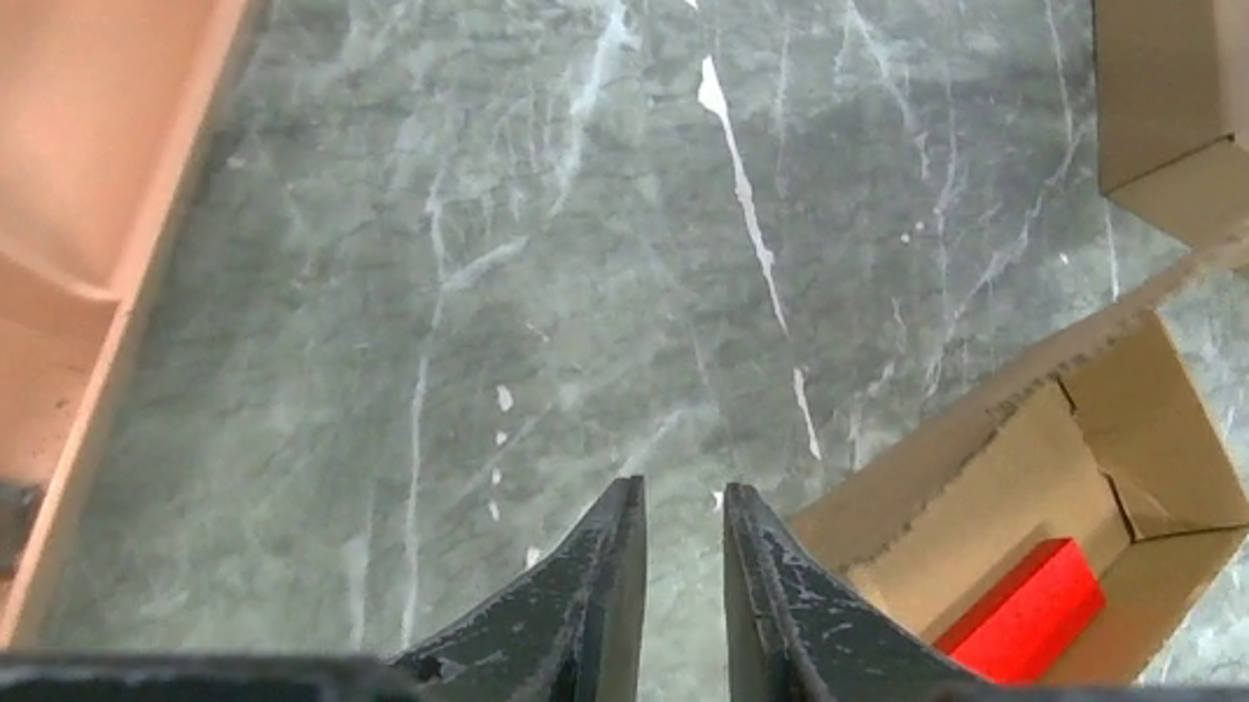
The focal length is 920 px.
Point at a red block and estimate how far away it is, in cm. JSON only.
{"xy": [1047, 600], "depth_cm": 31.4}
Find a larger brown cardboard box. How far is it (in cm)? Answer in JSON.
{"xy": [1238, 22], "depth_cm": 39.8}
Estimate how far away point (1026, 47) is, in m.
0.42
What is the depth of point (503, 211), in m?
0.26
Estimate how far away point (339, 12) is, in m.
0.25
